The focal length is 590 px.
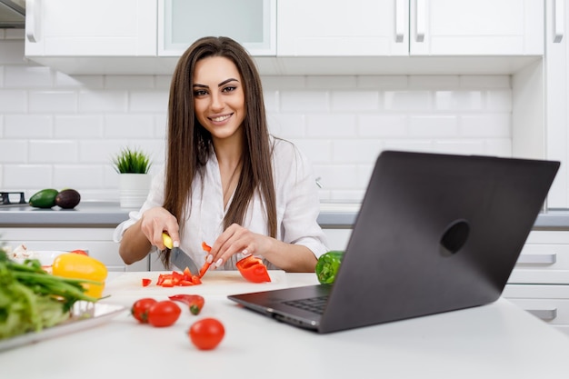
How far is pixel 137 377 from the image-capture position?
0.57 metres

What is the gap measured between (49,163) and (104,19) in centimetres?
77

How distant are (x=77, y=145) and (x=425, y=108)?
5.35 ft

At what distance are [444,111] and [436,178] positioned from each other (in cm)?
218

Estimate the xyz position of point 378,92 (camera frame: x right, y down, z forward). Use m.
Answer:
(0.44, -0.45, 2.75)

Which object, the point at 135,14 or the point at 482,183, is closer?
the point at 482,183

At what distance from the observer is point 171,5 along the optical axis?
242 cm

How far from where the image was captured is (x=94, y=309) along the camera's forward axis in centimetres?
80

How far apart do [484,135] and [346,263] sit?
7.43 feet

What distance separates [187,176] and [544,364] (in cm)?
133

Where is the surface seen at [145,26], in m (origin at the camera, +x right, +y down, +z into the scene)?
(-0.56, -0.66, 2.40)

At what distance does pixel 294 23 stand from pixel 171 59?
0.52 m

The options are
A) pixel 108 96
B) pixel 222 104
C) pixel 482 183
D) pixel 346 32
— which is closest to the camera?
pixel 482 183

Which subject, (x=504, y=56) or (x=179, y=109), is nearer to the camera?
(x=179, y=109)

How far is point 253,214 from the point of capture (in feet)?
5.95

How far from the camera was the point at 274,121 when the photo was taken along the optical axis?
2766mm

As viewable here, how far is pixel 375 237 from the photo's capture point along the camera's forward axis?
68 cm

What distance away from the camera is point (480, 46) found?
2363mm

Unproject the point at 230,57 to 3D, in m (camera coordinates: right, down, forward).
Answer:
(-0.16, -0.40, 1.81)

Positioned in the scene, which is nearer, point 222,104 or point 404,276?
point 404,276

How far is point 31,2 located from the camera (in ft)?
7.67

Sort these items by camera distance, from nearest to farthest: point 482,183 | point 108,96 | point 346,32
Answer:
point 482,183
point 346,32
point 108,96

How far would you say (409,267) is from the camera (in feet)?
2.47
